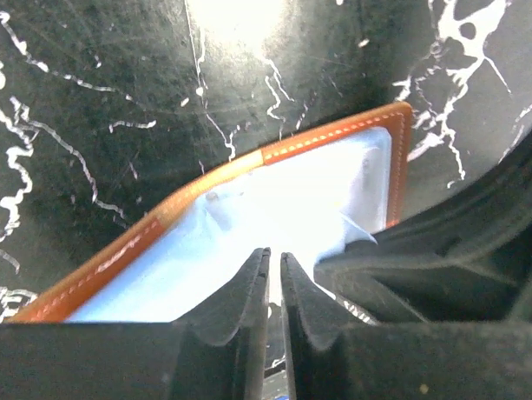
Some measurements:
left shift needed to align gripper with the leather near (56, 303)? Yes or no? Yes
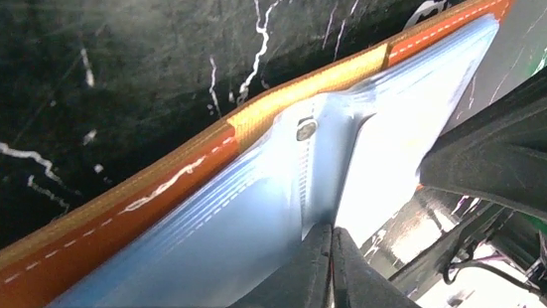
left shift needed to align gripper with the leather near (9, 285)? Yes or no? Yes
